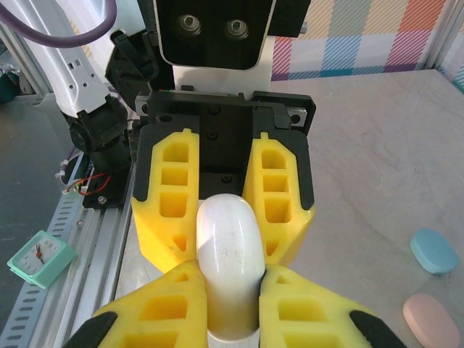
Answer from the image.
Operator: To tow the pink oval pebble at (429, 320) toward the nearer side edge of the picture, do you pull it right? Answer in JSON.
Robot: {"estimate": "yes"}
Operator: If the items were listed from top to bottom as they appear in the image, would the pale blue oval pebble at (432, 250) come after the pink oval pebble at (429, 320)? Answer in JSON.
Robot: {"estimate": "no"}
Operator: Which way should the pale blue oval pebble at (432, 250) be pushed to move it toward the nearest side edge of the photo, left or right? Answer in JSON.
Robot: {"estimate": "right"}
